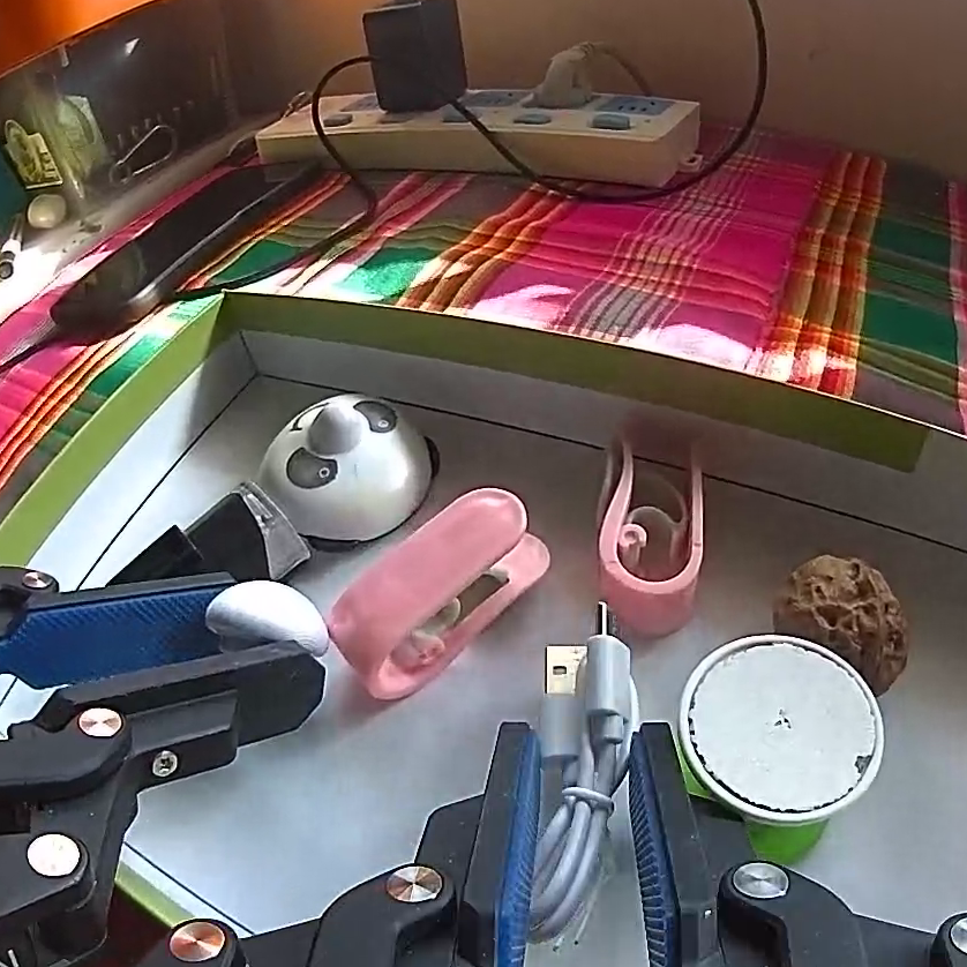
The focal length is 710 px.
required jaw opening for the pink clip located at (410, 613): 25 millimeters
est. length of the pink clip located at (410, 613): 47 millimeters
the walnut located at (833, 602) depth from viewpoint: 127 millimeters
viewer distance to the pink clip located at (410, 613): 134 millimeters
